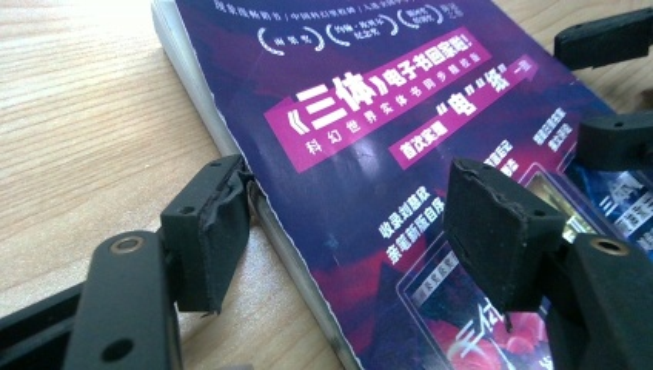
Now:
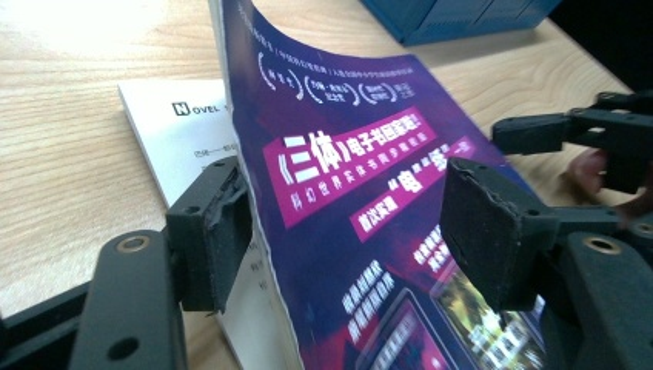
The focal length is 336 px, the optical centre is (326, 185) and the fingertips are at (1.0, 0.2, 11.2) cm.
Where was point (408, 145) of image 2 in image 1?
[459, 67]
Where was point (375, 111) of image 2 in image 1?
[417, 37]
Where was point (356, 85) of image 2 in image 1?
[394, 13]
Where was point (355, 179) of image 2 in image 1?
[395, 109]
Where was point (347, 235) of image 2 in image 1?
[385, 165]
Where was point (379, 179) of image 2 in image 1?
[425, 105]
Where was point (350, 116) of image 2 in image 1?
[386, 47]
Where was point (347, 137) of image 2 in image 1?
[383, 70]
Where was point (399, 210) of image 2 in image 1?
[450, 134]
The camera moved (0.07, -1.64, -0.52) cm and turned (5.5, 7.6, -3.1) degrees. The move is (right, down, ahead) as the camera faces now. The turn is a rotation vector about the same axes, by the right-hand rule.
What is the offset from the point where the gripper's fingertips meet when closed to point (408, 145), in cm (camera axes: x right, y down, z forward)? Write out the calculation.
Same point in image 1: (459, 67)
Lens distortion: small
Corrected for the turn = (459, 67) rotated by (-5.5, -7.6, 3.1) degrees = (412, 112)
Parallax in y = 112 - 145 = -33 px
Pixels from centre = 112 - 185 = -73 px
Depth = (focal length * move down - pixels from centre * move ahead) / parallax = (336 * (-1.64) - (-73) * (-0.52)) / (-33) = (-551.04 - 37.96) / (-33) = -589 / (-33) = 17.8 cm
Right of the camera = (x - centre x) * depth / focal length = (408 - 326) * 17.8 / 336 = 4.3 cm
Down from the camera = (y - centre y) * depth / focal length = (145 - 185) * 17.8 / 336 = -2.1 cm
From the fingertips = (right, down, depth) - fingertips = (4.3, -2.1, 17.8) - (1.0, 0.2, 11.2) = (3.3, -2.3, 6.6) cm
Between the fingers? no
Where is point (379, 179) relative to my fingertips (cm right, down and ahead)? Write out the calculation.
Same point in image 1: (425, 105)
Lens distortion: small
Corrected for the turn = (425, 105) rotated by (-5.5, -7.6, 3.1) degrees = (380, 144)
Parallax in y = 144 - 179 = -35 px
Pixels from centre = 144 - 185 = -41 px
Depth = (focal length * move down - pixels from centre * move ahead) / parallax = (336 * (-1.64) - (-41) * (-0.52)) / (-35) = (-551.04 - 21.32) / (-35) = -572.36 / (-35) = 16.4 cm
Right of the camera = (x - centre x) * depth / focal length = (379 - 326) * 16.4 / 336 = 2.6 cm
Down from the camera = (y - centre y) * depth / focal length = (179 - 185) * 16.4 / 336 = -0.3 cm
From the fingertips = (right, down, depth) - fingertips = (2.6, -0.3, 16.4) - (1.0, 0.2, 11.2) = (1.6, -0.5, 5.2) cm
Between the fingers? no
